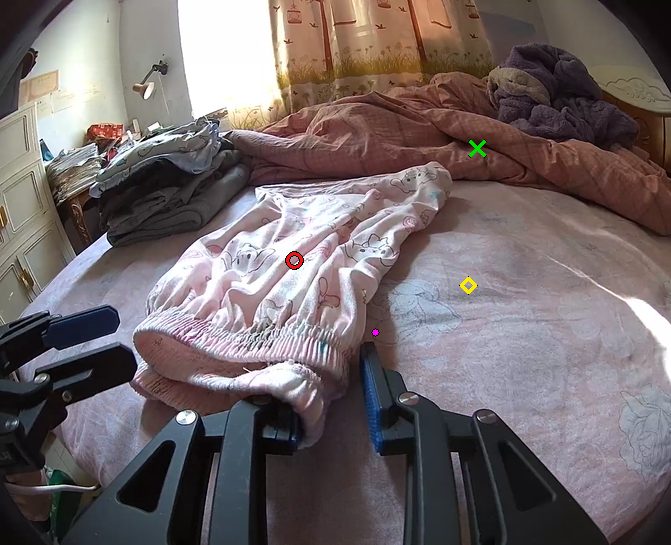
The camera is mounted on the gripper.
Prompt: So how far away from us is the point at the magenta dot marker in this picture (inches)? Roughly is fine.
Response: 6

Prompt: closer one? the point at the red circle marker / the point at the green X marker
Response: point at the red circle marker

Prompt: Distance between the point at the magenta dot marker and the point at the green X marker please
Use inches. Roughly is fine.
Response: 18

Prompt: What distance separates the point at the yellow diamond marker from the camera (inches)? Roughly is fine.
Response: 6

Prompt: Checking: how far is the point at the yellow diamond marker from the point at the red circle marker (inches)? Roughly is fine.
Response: 5

